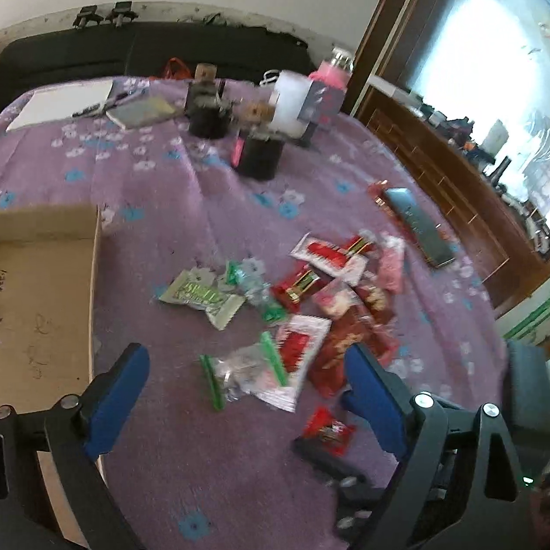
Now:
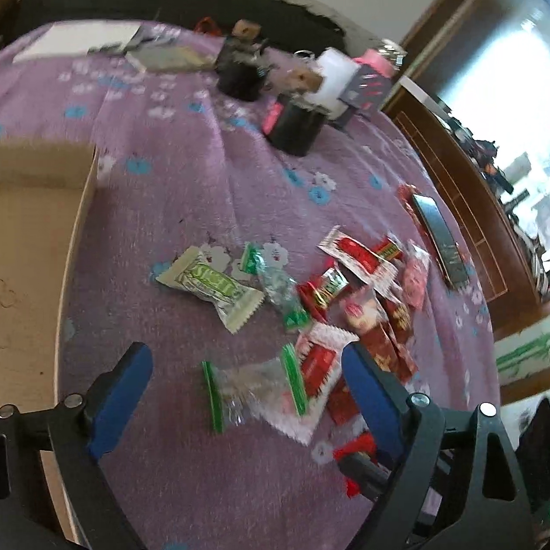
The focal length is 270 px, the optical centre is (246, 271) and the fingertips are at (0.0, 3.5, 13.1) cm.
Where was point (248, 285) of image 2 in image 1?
[231, 293]
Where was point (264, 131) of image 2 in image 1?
[233, 164]
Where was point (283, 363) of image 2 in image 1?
[261, 347]
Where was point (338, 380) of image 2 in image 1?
[315, 358]
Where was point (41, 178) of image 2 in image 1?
[57, 234]
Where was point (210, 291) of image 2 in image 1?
[199, 301]
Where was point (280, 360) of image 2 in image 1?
[259, 345]
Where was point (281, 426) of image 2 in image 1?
[269, 399]
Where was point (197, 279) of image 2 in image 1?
[189, 293]
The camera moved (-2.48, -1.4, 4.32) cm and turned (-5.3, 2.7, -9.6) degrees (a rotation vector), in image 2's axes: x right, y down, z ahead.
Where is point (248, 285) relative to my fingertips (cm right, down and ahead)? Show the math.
Match in image 1: (231, 293)
Lens distortion: small
With the camera's turn undone = (231, 293) rotated by (5.3, -2.7, 9.6) degrees = (217, 264)
Shift in x = 217 − 248 = -31 px
Pixels from centre = 217 − 246 = -29 px
Depth = (focal length × move right − pixels from centre × move ahead) / shift = (270 × (-2.48) − (-29) × 4.32) / (-31) = (-669.6 − (-125.28)) / (-31) = -544.32 / (-31) = 17.6 cm
Right of the camera = (x − centre x) × depth / focal length = (248 − 246) × 17.6 / 270 = 0.1 cm
Down from the camera = (y − centre y) × depth / focal length = (285 − 271) × 17.6 / 270 = 0.9 cm
From the fingertips = (right, down, depth) − fingertips = (0.1, 0.9, 17.6) − (0.0, 3.5, 13.1) = (0.1, -2.6, 4.5) cm
If I closed now, would that point be between the fingertips? no
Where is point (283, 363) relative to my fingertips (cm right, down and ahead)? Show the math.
Match in image 1: (261, 347)
Lens distortion: small
With the camera's turn undone = (261, 347) rotated by (5.3, -2.7, 9.6) degrees = (238, 321)
Shift in x = 238 − 283 = -45 px
Pixels from centre = 238 − 246 = -8 px
Depth = (focal length × move right − pixels from centre × move ahead) / shift = (270 × (-2.48) − (-8) × 4.32) / (-45) = (-669.6 − (-34.56)) / (-45) = -635.04 / (-45) = 14.1 cm
Right of the camera ≈ 2.0 cm
Down from the camera ≈ 5.1 cm
From the fingertips = (right, down, depth) − fingertips = (2.0, 5.1, 14.1) − (0.0, 3.5, 13.1) = (2.0, 1.6, 1.0) cm
If I closed now, would that point be between the fingertips? no
